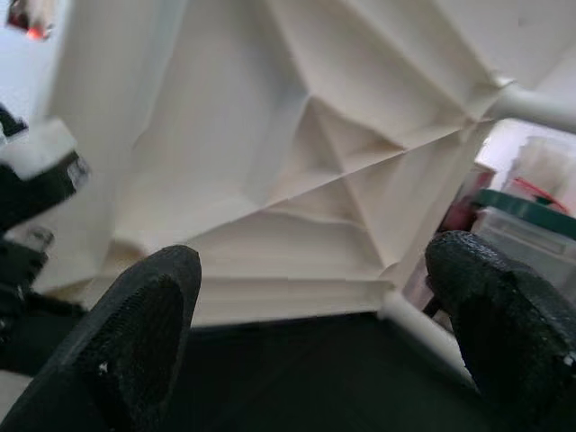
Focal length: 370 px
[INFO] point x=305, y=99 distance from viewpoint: 26.2 cm
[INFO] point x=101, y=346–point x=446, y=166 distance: 47.0 cm
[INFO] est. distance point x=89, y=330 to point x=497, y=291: 7.7 cm
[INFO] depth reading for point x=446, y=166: 46.1 cm
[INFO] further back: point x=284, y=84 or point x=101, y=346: point x=284, y=84
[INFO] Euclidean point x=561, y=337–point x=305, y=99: 22.9 cm
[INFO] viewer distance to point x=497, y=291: 7.3 cm
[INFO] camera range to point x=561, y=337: 5.9 cm
